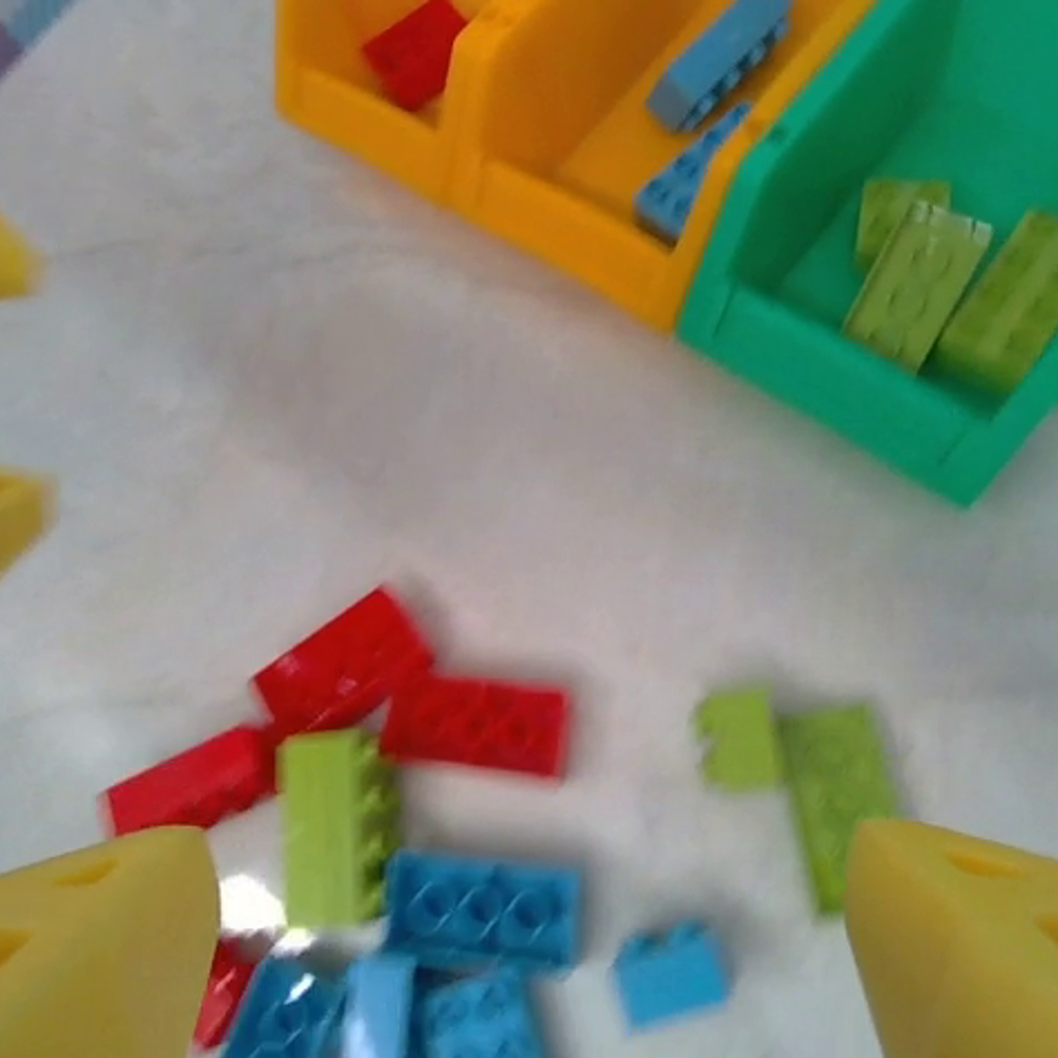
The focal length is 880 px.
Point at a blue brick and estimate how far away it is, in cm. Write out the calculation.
Pixel: (458, 914)
Edges: (388, 905), (577, 925)
Span in pixels = √((577 - 388)² + (925 - 905)²) = 190 px
True span ≈ 6.4 cm
Depth = focal length × true span / span in pixels = 880 × 6.4 / 190 = 29.6 cm
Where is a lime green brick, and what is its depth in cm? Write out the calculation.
Pixel: (338, 782)
Edges: (335, 733), (346, 922)
Span in pixels = √((346 - 335)² + (922 - 733)²) = 189 px
True span ≈ 6.2 cm
Depth = focal length × true span / span in pixels = 880 × 6.2 / 189 = 28.9 cm
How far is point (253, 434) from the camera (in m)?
0.40
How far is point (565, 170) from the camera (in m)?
0.40
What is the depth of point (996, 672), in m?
0.29
